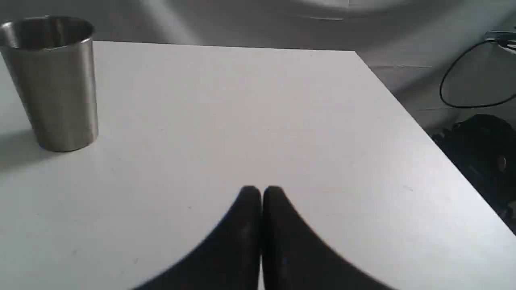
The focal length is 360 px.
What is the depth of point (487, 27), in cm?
149.7
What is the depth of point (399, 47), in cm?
151.3
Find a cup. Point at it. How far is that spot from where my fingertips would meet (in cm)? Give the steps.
Where the fingertips would meet: pixel (264, 215), depth ≈ 12.1 cm
Cup: pixel (45, 42), depth ≈ 38.4 cm
Forward = object depth - fingertip depth = 38.4 - 12.1 = 26.3 cm
Right of the fingertips ≈ -22.7 cm
Down from the fingertips ≈ -12.6 cm
Total distance = √(forward² + right² + down²) = √(26.3² + (-22.7)² + (-12.6)²) = 37.0 cm
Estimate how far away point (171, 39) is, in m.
1.280
